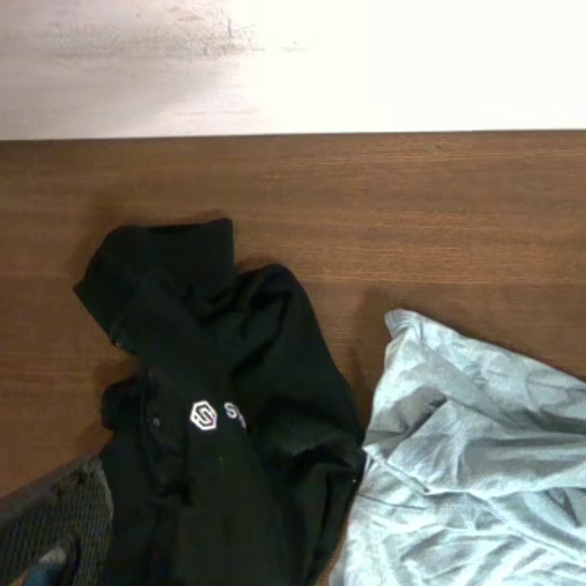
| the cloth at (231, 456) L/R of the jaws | Left. |
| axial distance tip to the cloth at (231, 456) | 219 mm. |
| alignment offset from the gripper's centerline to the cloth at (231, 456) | Left 99 mm / down 201 mm. |
